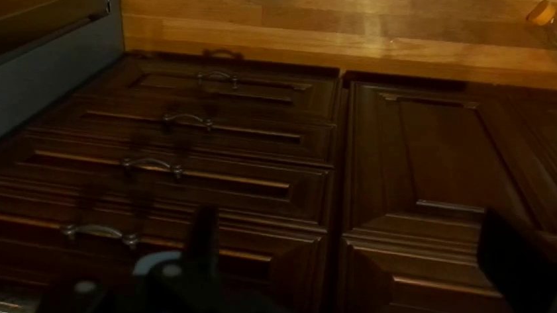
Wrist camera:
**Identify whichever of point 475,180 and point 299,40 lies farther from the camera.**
point 299,40

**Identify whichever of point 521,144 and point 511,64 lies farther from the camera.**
point 511,64

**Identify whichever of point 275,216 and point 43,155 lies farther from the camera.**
point 43,155

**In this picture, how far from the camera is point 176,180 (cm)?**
Somewhere near 68.0 cm.

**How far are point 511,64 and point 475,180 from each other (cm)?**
Close to 55.8 cm.

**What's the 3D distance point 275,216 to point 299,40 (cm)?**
I get 70.5 cm.

